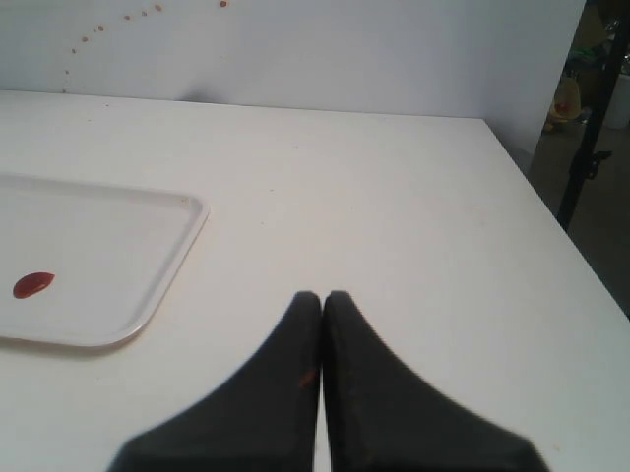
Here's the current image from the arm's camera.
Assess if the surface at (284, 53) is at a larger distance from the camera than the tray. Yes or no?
Yes.

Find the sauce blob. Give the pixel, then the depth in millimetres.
(32, 285), 363 mm

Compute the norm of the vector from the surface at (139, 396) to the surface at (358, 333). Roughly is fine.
Approx. 243 mm.

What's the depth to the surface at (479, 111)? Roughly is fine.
Approx. 703 mm.

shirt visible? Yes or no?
No.

